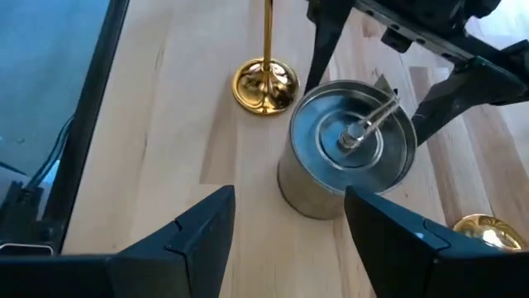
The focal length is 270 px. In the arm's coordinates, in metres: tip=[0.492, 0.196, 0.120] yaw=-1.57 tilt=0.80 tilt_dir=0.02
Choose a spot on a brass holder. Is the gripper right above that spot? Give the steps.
Brass holder: pixel (265, 84)
Spot straight below the gripper: (285, 234)
Offset right in the image ≈ -0.017 m
Offset up in the image ≈ 0.135 m
Image right, in the arm's axes = (cos(yaw), sin(yaw)) = (cos(-1.57), sin(-1.57)) = (0.001, -1.000)
Image up, in the arm's axes = (-sin(yaw), cos(yaw)) = (1.000, 0.001)
Move = offset right × image right + offset up × image up = -0.017 × (0.001, -1.000) + 0.135 × (1.000, 0.001) = (0.135, 0.017) m
Goal = tip + move = (0.492, 0.196) + (0.135, 0.017) = (0.627, 0.213) m
Length of the move = √(0.135² + 0.017²) = 0.136 m
Lined up (within 0.02 m)? 0.136 ≥ 0.02, so no
